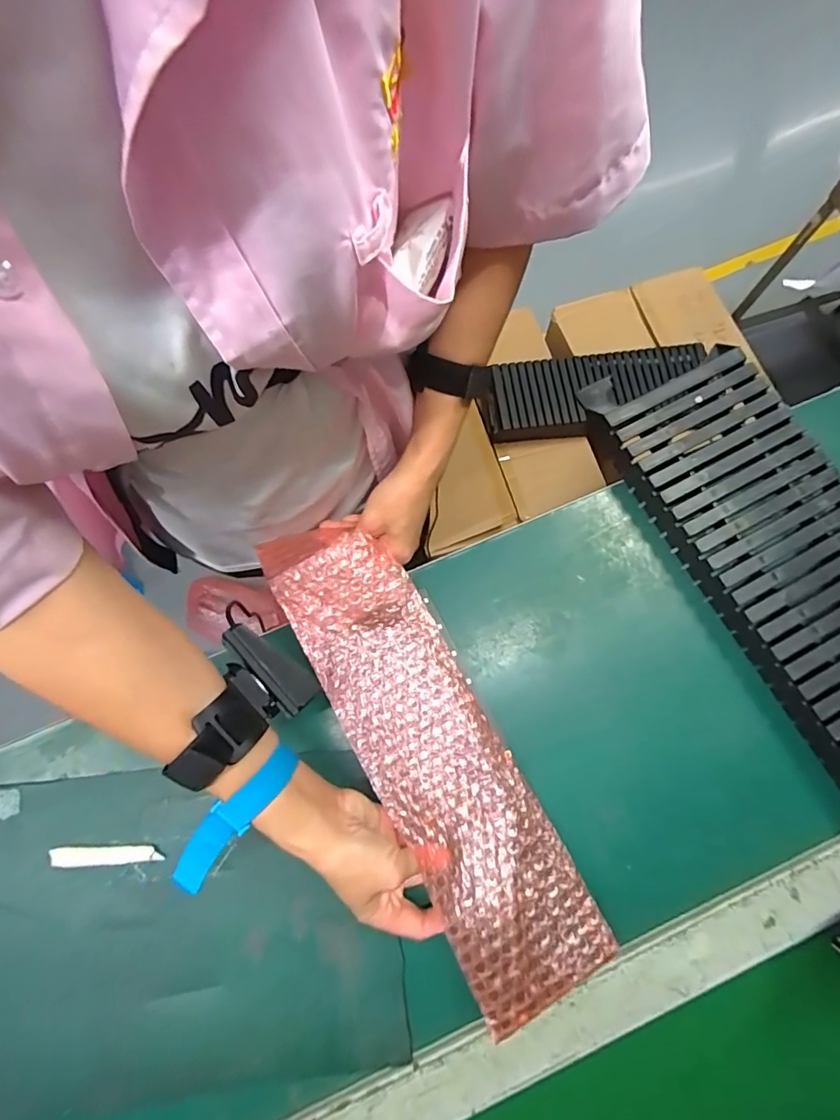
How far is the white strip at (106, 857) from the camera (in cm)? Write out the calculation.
Endpoints: (49, 857), (163, 855)
Physical span ≈ 8.2 cm
Span in the image = √((163 - 49)² + (857 - 855)²) = 114 px
Focal length ≈ 510 px
Distance = focal length × physical span / span in the image = 510 × 8.2 / 114 = 36.7 cm
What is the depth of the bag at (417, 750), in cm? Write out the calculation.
Endpoints: (323, 526), (560, 999)
Physical span ≈ 37.9 cm
Span in the image = √((560 - 323)² + (999 - 526)²) = 529 px
Distance = focal length × physical span / span in the image = 510 × 37.9 / 529 = 36.5 cm
